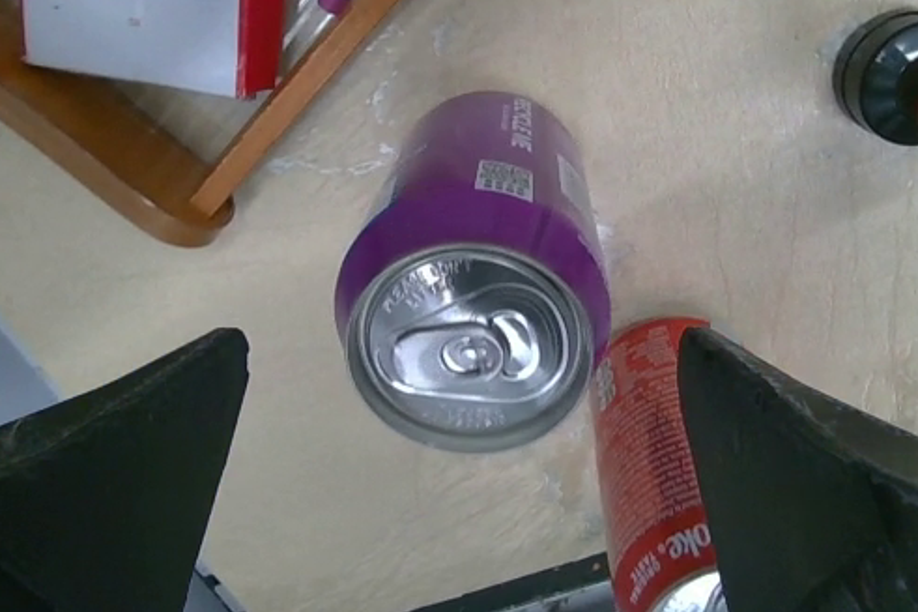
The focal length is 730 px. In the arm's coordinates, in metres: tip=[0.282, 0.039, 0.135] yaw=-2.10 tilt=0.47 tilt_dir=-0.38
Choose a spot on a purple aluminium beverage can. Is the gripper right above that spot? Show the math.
Purple aluminium beverage can: at (473, 289)
Where the gripper would land: (465, 322)
Gap right in the image ≈ 0.001 m
Gap up in the image ≈ 0.008 m
Image right, in the arm's axes = (cos(yaw), sin(yaw)) = (cos(-2.10), sin(-2.10)) = (-0.505, -0.863)
Image up, in the arm's axes = (-sin(yaw), cos(yaw)) = (0.863, -0.505)
Move = gap right · image right + gap up · image up = 0.001 · (-0.505, -0.863) + 0.008 · (0.863, -0.505) = (0.006, -0.005) m
Target = tip + move = (0.282, 0.039) + (0.006, -0.005) = (0.288, 0.034) m
Distance to move = √(0.006² + (-0.005)²) = 0.008 m
Lined up (within 0.02 m)? 0.008 < 0.02, so yes
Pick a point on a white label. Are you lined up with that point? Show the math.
White label: at (505, 178)
Where the gripper would land: (465, 322)
Gap right in the image ≈ 0.006 m
Gap up in the image ≈ 0.025 m
Image right, in the arm's axes = (cos(yaw), sin(yaw)) = (cos(-2.10), sin(-2.10)) = (-0.505, -0.863)
Image up, in the arm's axes = (-sin(yaw), cos(yaw)) = (0.863, -0.505)
Move = gap right · image right + gap up · image up = 0.006 · (-0.505, -0.863) + 0.025 · (0.863, -0.505) = (0.019, -0.018) m
Target = tip + move = (0.282, 0.039) + (0.019, -0.018) = (0.301, 0.021) m
Distance to move = √(0.019² + (-0.018)²) = 0.026 m
Lined up (within 0.02 m)? 0.026 ≥ 0.02, so no
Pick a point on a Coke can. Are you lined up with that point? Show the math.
Coke can: at (668, 597)
Where the gripper would land: (465, 322)
Gap right in the image ≈ 0.051 m
Gap up in the image ≈ -0.080 m
Image right, in the arm's axes = (cos(yaw), sin(yaw)) = (cos(-2.10), sin(-2.10)) = (-0.505, -0.863)
Image up, in the arm's axes = (-sin(yaw), cos(yaw)) = (0.863, -0.505)
Move = gap right · image right + gap up · image up = 0.051 · (-0.505, -0.863) + (-0.080) · (0.863, -0.505) = (-0.095, -0.004) m
Target = tip + move = (0.282, 0.039) + (-0.095, -0.004) = (0.187, 0.035) m
Distance to move = √((-0.095)² + (-0.004)²) = 0.095 m
Lined up (within 0.02 m)? 0.095 ≥ 0.02, so no
